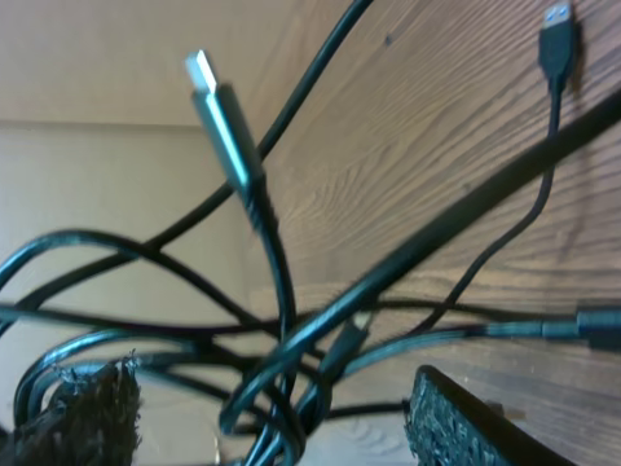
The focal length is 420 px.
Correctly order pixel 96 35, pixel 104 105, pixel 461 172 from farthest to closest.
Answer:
pixel 104 105
pixel 96 35
pixel 461 172

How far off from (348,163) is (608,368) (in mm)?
305

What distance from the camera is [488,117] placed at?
0.285 metres

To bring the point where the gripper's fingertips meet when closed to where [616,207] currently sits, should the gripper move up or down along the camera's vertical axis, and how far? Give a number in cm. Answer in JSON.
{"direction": "up", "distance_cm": 4.7}

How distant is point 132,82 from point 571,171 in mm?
716

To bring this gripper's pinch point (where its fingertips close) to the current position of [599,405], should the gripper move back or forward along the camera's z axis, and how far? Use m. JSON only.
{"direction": "forward", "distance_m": 0.138}

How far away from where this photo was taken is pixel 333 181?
0.510m

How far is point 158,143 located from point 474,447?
3.223ft

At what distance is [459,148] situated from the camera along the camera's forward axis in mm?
311

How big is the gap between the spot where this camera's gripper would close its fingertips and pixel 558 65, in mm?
226

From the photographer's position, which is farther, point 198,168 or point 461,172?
point 198,168

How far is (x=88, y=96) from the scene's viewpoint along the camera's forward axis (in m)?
0.758

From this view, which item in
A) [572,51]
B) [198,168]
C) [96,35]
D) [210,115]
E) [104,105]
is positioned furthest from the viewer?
[198,168]

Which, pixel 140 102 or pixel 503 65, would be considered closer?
pixel 503 65

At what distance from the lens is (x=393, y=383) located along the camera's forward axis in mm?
419

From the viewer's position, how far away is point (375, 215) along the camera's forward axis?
42.7cm

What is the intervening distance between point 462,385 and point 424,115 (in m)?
0.212

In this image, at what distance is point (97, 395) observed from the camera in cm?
7.3

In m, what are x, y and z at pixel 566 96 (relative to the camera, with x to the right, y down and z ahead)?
(0.137, -0.074, 0.235)

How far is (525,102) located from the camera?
0.257m

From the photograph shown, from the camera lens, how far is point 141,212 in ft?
2.993

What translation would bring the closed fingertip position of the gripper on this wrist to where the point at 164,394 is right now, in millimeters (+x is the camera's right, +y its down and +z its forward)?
(-306, 312, 787)

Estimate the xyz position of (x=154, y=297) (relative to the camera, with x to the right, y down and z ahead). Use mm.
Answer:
(-344, 141, 903)

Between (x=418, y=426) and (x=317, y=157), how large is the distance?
1.552 ft

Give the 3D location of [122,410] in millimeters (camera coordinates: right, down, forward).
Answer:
(-37, 35, 80)

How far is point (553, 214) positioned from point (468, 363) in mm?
132
